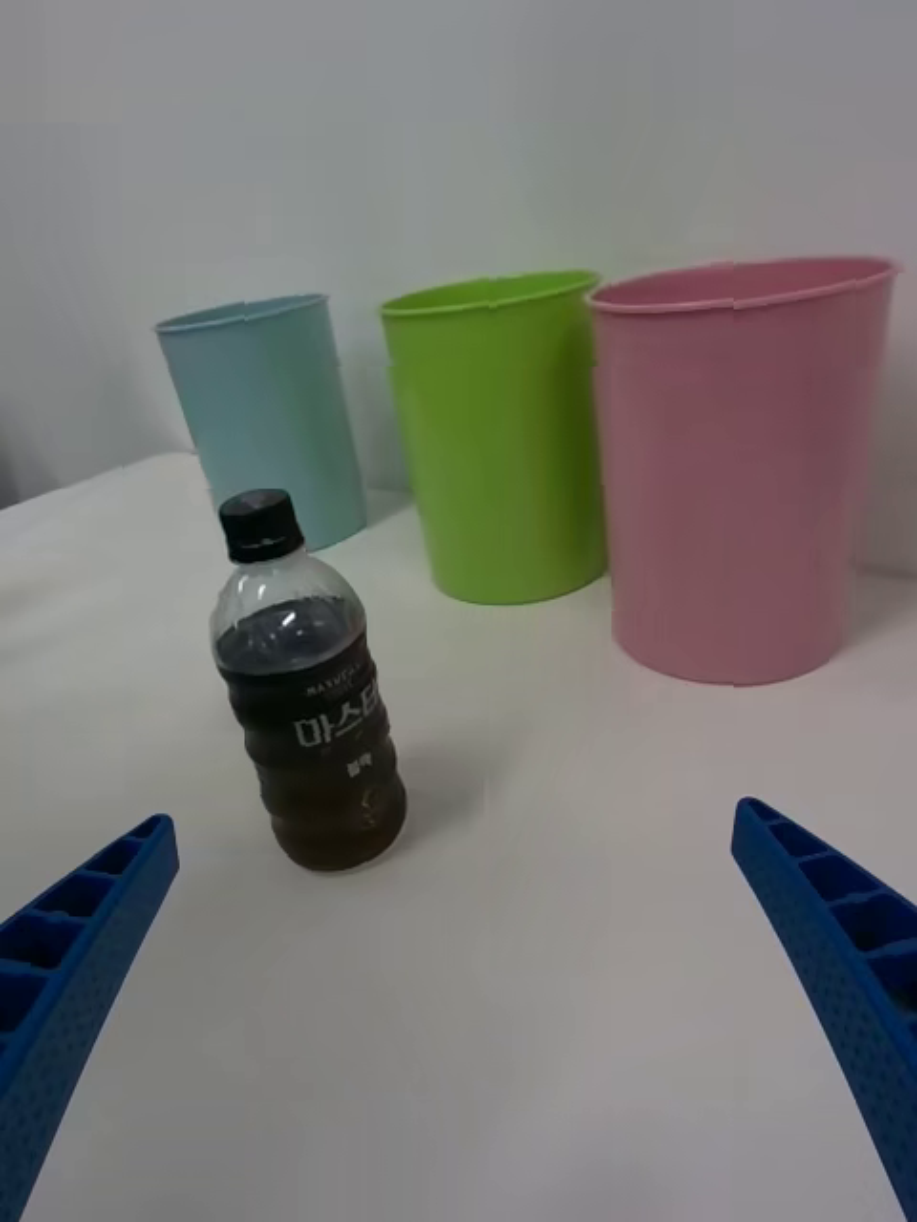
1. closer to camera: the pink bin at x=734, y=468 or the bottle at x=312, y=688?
The bottle is nearer the lens.
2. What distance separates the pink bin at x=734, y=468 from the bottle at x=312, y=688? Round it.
0.25 meters
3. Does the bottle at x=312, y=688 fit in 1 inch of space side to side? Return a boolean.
false
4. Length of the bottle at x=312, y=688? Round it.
around 0.18 meters
